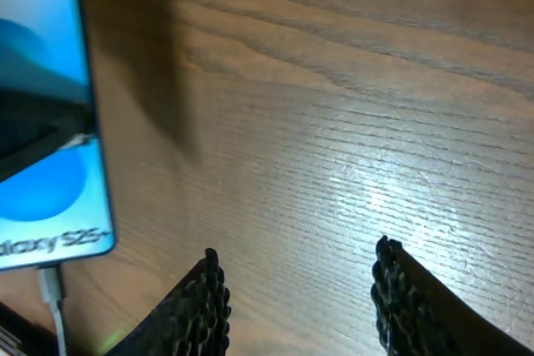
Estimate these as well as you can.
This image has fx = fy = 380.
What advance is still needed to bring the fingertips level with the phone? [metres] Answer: The phone is 0.109 m ahead.
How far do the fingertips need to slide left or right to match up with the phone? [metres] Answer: 0.134 m left, roughly.
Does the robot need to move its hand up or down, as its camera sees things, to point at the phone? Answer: Up, toward the phone.
